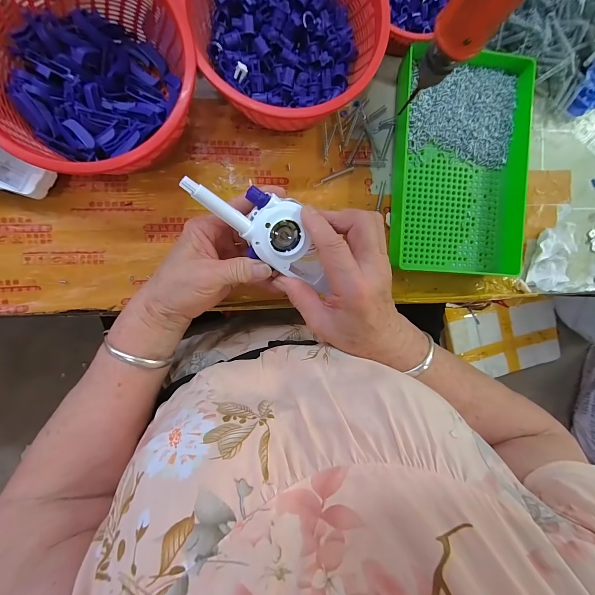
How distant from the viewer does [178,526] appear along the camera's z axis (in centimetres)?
15.0

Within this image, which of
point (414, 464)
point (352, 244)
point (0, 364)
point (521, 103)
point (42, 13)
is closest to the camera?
point (414, 464)

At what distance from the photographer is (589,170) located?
369 millimetres

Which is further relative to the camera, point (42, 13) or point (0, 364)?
point (0, 364)

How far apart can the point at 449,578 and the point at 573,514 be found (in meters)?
0.098

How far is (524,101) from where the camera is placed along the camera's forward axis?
0.324 meters

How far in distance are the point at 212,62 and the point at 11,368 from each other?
128.0 cm

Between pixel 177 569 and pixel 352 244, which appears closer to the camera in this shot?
pixel 177 569

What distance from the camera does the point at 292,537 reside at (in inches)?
5.94

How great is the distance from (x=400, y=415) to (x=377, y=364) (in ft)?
0.185

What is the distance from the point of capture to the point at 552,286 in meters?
0.365

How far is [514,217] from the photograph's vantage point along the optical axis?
1.079ft

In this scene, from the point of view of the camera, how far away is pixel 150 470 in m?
0.178

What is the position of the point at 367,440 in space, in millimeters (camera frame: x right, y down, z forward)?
(45, 92, 184)

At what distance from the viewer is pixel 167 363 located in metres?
0.282

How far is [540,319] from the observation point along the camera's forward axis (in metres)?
1.152

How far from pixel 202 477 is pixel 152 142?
25.3 cm

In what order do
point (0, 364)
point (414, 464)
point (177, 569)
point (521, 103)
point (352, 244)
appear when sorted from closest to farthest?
point (177, 569)
point (414, 464)
point (352, 244)
point (521, 103)
point (0, 364)

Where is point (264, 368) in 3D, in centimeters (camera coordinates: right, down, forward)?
(-3.1, 6.6, 26.7)

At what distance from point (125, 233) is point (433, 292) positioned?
0.361 m

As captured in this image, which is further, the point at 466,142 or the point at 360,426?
the point at 466,142

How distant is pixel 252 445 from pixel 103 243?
0.870ft

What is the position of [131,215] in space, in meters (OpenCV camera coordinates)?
(-0.179, -0.088, 0.307)
